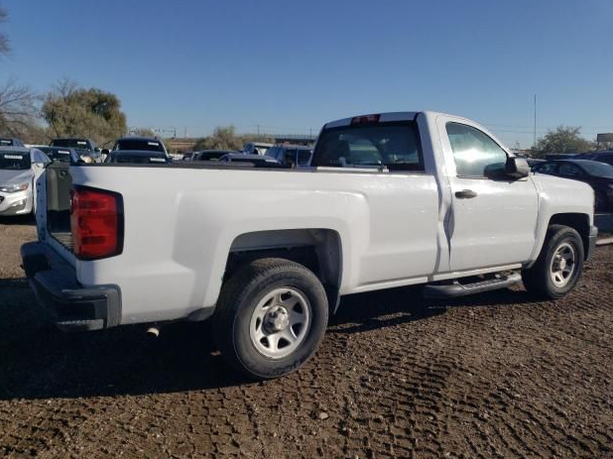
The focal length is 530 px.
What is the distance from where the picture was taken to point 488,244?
501cm

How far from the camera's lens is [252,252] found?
3.98m

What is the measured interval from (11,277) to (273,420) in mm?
4681

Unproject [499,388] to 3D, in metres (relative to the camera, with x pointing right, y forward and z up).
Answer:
(1.36, 3.71, -1.12)

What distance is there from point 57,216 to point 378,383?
3072 mm

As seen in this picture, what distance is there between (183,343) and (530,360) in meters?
2.86

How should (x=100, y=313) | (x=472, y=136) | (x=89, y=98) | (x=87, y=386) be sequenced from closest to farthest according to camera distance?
(x=100, y=313), (x=87, y=386), (x=472, y=136), (x=89, y=98)

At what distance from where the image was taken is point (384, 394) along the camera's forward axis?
360 centimetres

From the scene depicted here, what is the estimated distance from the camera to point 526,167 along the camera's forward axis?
5.06m

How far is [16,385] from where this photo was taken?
11.9 feet

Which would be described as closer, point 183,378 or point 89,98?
point 183,378

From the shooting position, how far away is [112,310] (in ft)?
10.2

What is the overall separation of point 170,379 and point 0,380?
1.17 metres

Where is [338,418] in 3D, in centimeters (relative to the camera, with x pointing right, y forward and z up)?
(20, 327, -118)

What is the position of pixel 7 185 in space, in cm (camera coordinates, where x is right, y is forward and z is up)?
(-592, 1039, 86)

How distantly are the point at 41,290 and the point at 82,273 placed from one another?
0.53 metres

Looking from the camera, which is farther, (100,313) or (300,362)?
(300,362)

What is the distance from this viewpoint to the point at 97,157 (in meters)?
24.2

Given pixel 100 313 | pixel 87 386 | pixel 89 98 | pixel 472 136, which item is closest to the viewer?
pixel 100 313

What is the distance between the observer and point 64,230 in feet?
15.1

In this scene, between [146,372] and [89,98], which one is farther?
[89,98]

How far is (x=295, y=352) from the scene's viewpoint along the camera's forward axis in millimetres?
3839

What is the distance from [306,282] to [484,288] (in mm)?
2131
